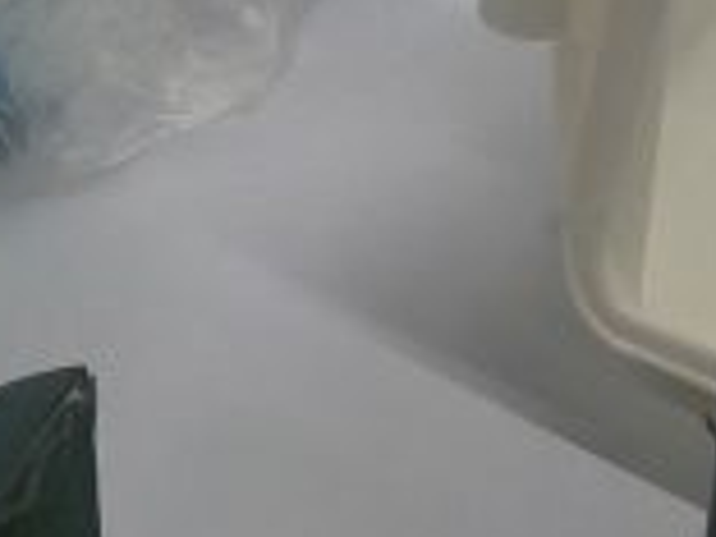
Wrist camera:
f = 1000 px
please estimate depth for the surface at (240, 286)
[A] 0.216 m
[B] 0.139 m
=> A
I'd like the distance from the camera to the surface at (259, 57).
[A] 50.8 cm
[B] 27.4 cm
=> B
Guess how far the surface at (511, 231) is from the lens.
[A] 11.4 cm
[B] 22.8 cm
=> B
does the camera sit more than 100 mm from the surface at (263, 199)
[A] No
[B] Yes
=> B
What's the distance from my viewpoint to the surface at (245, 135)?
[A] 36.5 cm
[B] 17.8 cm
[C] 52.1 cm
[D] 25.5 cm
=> D
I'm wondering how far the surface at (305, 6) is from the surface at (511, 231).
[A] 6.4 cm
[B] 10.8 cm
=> B
